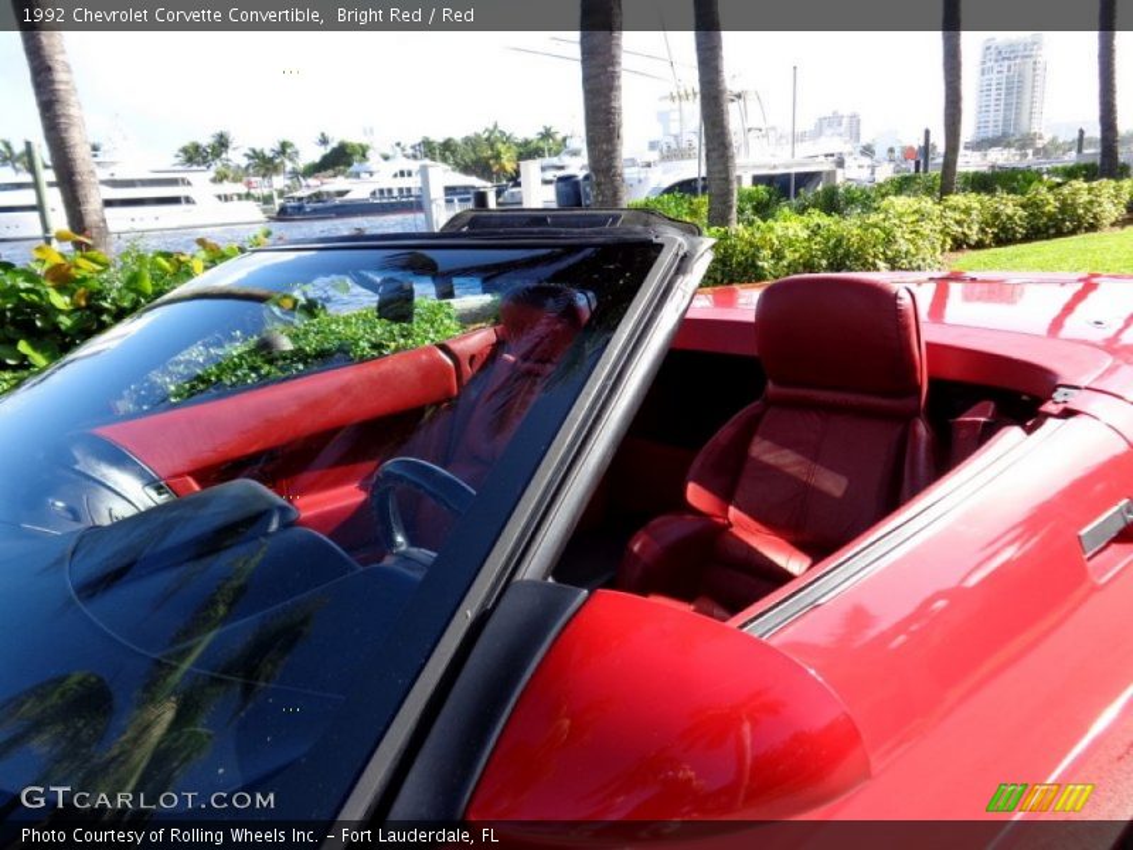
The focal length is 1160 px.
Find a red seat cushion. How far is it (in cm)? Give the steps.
Position in the image: (800, 448)
Edge pixels: (690, 604), (911, 292)
Apparent span = √((911 − 690)² + (604 − 292)²) = 382 px
True span ≈ 98.2 cm
Distance = focal length × true span ÷ apparent span = 1160 × 98.2 ÷ 382 = 298.2 cm
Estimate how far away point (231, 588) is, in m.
1.982
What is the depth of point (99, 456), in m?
2.390
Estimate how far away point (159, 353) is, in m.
2.619
